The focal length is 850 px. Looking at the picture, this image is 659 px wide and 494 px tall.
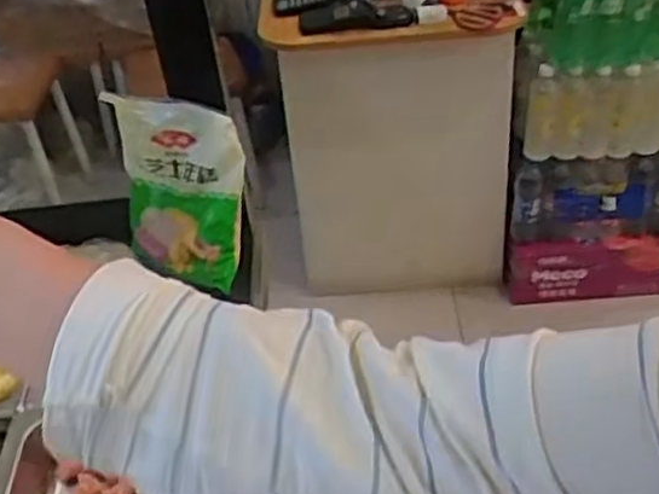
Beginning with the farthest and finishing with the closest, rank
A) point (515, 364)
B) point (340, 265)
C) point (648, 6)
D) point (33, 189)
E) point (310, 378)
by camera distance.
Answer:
point (33, 189) > point (340, 265) > point (648, 6) > point (310, 378) > point (515, 364)

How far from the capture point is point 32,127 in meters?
2.250

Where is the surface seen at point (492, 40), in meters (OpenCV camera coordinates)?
(0.296, -0.375, 1.518)

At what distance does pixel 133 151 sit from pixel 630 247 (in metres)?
1.257

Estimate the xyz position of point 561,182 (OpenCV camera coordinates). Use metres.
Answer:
(0.491, -0.135, 1.782)

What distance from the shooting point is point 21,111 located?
206.3cm

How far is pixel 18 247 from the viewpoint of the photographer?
1.263 ft

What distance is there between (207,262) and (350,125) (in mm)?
779

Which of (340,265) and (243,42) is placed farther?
(243,42)

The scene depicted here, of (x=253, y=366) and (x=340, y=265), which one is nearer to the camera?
(x=253, y=366)

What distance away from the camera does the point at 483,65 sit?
62.01 inches

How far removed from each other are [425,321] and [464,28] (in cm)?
74.0

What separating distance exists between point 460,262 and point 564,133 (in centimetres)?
39.8

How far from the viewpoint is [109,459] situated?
353mm

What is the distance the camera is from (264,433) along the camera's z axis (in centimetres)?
33.4

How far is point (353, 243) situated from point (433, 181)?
259 mm

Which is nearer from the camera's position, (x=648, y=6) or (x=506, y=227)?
(x=648, y=6)

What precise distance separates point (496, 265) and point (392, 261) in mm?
239

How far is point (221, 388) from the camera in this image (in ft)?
1.126

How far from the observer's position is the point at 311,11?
61.91 inches

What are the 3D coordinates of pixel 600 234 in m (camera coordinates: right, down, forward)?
(0.591, -0.026, 1.843)

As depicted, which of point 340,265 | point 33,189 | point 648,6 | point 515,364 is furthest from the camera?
point 33,189

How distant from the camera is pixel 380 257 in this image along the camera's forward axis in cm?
200.3
